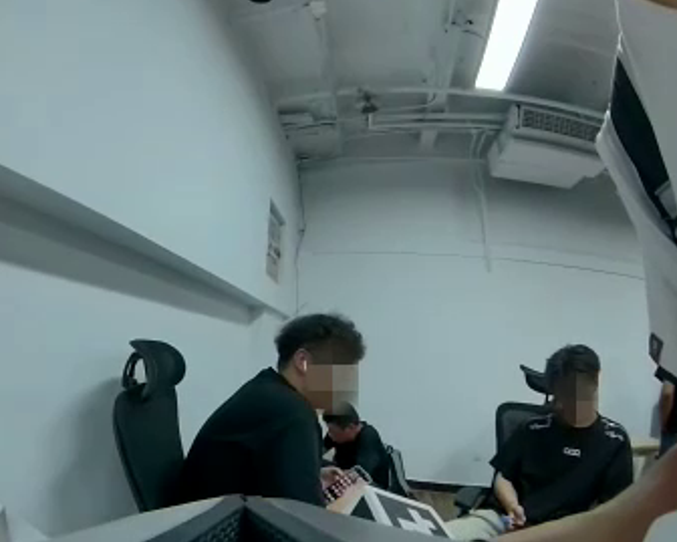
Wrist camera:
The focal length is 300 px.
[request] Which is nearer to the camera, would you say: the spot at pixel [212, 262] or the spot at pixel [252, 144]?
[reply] spot at pixel [212, 262]
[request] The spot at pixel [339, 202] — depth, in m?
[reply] 2.84
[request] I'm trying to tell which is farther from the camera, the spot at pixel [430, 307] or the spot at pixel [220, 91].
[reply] spot at pixel [430, 307]
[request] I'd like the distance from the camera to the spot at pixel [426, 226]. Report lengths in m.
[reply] 2.76
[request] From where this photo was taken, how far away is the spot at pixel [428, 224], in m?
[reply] 2.77
